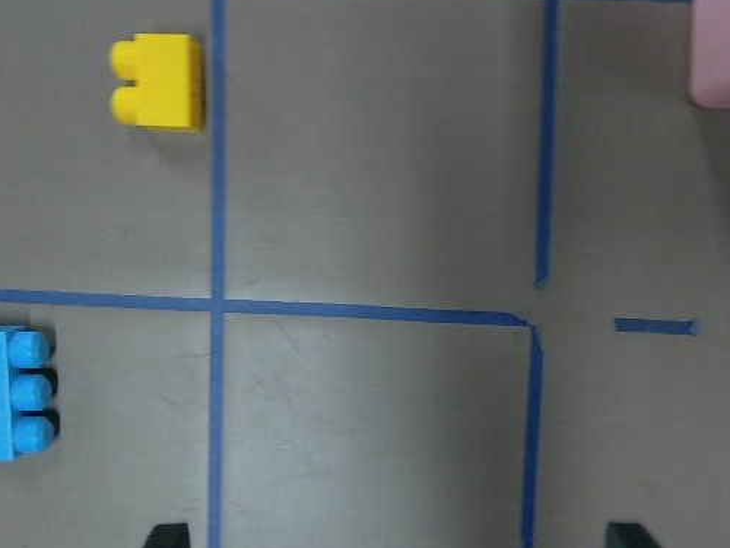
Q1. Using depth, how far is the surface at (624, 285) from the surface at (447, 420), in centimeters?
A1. ~16.5 cm

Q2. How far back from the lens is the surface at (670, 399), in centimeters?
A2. ~51.2 cm

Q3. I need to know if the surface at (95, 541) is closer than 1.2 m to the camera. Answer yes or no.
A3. Yes

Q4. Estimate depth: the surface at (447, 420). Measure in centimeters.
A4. ~51.3 cm

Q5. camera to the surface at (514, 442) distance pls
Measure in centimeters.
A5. ~51.4 cm

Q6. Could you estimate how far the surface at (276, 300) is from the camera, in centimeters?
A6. ~50.8 cm

